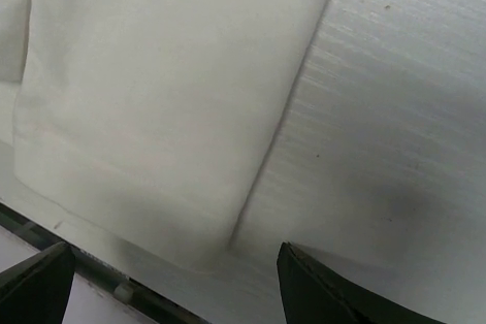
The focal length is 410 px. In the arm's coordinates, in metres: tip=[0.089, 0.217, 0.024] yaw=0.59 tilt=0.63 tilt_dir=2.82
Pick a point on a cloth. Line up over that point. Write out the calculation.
Cloth: pixel (164, 59)
Going straight down, the gripper lands at: (190, 240)
Offset right in the picture: about -0.008 m
Offset up in the picture: about 0.067 m
Picture right, in the arm's axes = (cos(yaw), sin(yaw)) = (cos(0.59), sin(0.59)) = (0.831, 0.556)
Picture up, in the arm's axes = (-sin(yaw), cos(yaw)) = (-0.556, 0.831)
Move = offset right * picture right + offset up * picture up = -0.008 * (0.831, 0.556) + 0.067 * (-0.556, 0.831) = (-0.044, 0.051) m
Goal = tip + move = (0.089, 0.217) + (-0.044, 0.051) = (0.045, 0.268) m
Length of the move = sqrt((-0.044)^2 + 0.051^2) = 0.067 m
Lined up before the move (within 0.02 m)? 0.067 >= 0.02, so no
